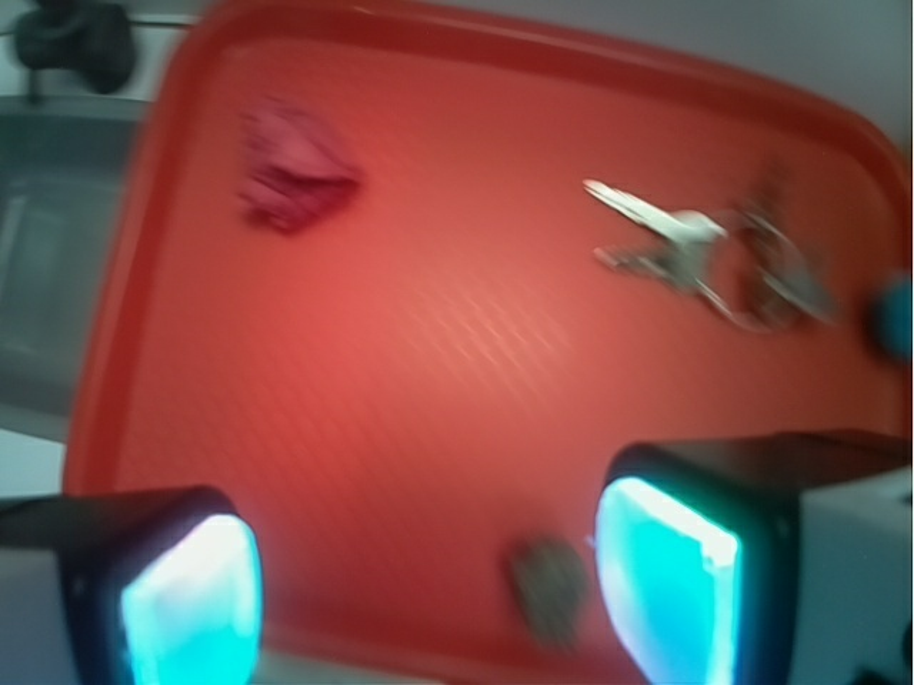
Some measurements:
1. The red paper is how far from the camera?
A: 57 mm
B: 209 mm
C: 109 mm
B
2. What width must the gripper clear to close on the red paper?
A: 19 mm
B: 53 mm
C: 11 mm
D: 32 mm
B
